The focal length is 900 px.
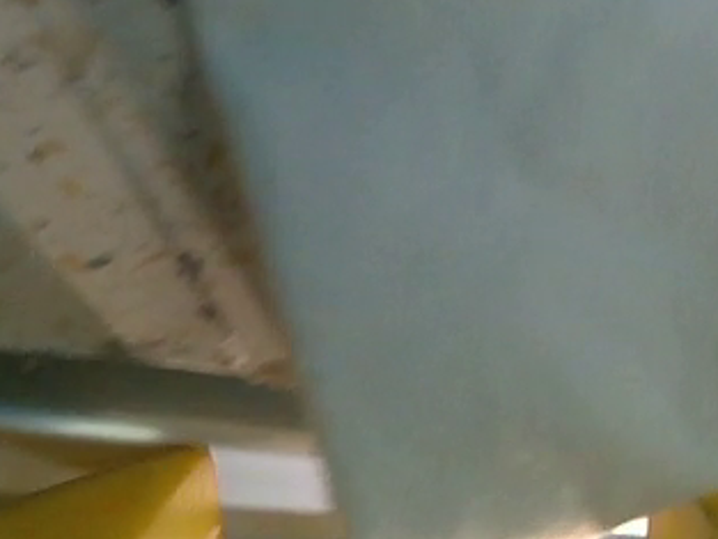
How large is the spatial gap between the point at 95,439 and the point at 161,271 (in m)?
0.02

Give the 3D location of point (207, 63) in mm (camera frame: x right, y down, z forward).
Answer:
(-12, -16, 69)

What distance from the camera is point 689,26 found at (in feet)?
0.25

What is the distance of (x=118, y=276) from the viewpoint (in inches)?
3.12

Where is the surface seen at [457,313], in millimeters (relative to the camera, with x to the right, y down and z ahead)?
(9, 4, 84)

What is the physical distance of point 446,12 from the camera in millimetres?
70

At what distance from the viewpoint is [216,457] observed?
9.6 centimetres

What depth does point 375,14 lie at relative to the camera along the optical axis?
6.9cm

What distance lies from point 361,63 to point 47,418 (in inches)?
1.79

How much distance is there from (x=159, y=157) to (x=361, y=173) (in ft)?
0.06

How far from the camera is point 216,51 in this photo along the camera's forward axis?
6.9 cm

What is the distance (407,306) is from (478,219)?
10 millimetres

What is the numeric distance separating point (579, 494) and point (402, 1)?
5.4cm

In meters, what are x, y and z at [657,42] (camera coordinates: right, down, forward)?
(0.027, -0.020, 0.077)

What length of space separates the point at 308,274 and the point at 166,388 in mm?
20

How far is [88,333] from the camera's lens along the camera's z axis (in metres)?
0.08

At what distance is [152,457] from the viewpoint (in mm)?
91

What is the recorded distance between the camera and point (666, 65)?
78 mm
